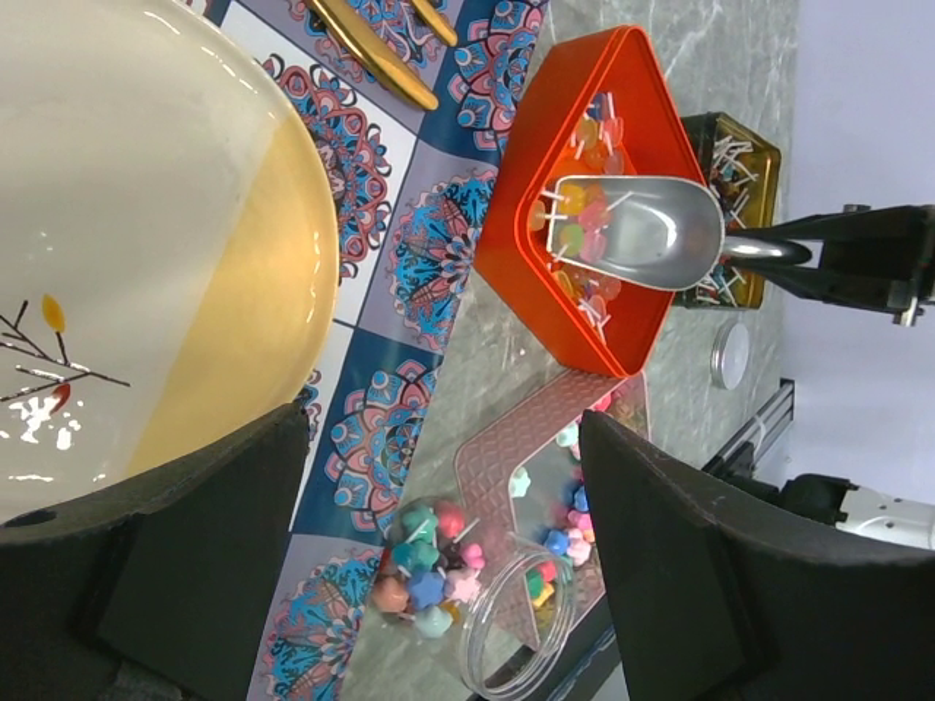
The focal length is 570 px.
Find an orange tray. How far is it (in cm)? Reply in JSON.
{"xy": [557, 113], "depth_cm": 35.0}
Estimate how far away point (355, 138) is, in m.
0.30
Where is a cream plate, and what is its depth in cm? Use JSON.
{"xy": [170, 230], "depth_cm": 23.6}
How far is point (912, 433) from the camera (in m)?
0.83
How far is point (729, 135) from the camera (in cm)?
52.9
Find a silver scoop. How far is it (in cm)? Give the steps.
Pixel: (663, 232)
Endpoints: (669, 289), (688, 180)
Size in the image = √((688 − 669)² + (289 − 180)²) = 111 px
Actual size ≈ 7.8 cm
Depth = focal length × actual size / size in the image = 570 × 7.8 / 111 = 40.1 cm
